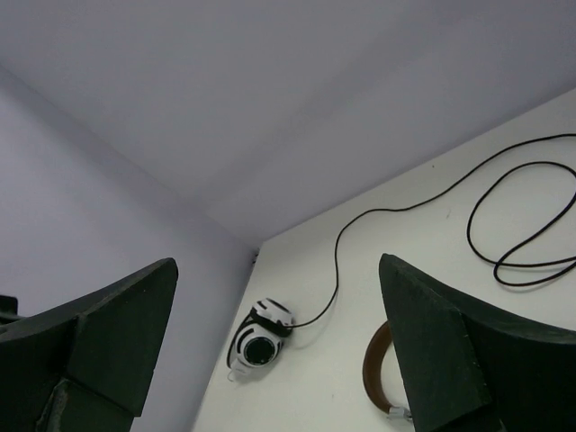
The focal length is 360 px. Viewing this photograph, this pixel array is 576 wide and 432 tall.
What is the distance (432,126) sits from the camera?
74.1cm

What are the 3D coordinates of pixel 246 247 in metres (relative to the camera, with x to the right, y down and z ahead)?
(-0.151, 0.098, 1.235)

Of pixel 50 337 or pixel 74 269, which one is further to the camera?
pixel 74 269

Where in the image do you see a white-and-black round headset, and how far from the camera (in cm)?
(259, 336), 72.8 cm

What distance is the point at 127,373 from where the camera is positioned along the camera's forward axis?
0.104m

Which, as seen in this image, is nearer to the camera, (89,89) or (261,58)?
(261,58)

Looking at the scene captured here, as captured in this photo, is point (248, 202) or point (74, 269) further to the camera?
point (248, 202)

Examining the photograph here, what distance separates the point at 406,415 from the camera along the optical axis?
0.464 metres

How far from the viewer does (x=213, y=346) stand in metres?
1.020

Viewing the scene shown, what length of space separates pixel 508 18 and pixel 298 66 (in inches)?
14.53

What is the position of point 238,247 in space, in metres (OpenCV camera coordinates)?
(-0.173, 0.100, 1.214)

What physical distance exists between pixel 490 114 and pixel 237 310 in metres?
0.854

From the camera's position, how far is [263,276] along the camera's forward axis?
3.410 ft

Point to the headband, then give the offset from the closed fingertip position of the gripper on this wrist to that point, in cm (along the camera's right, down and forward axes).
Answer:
(373, 369), offset (13.6, 21.6, 40.2)

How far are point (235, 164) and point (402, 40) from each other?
20.30 inches

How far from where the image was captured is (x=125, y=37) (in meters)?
0.773

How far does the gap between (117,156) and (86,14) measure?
0.388 m

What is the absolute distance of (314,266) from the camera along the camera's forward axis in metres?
0.875

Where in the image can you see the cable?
(423, 203)

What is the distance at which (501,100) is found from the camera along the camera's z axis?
666mm
